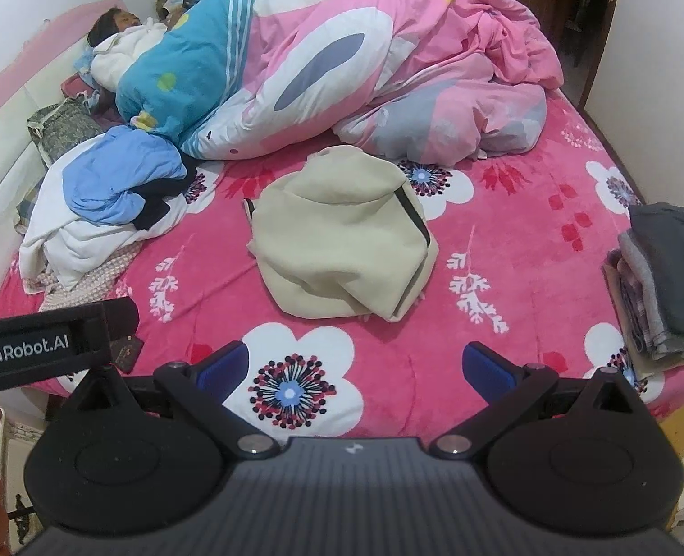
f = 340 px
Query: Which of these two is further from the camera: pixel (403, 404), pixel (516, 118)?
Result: pixel (516, 118)
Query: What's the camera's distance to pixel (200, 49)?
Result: about 64.4 centimetres
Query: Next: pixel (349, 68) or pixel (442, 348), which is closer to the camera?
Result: pixel (442, 348)
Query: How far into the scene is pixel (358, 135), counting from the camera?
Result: about 68.8 centimetres
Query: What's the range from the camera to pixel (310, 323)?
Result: about 54.3 centimetres
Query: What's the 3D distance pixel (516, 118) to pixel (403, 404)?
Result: about 68.4 centimetres
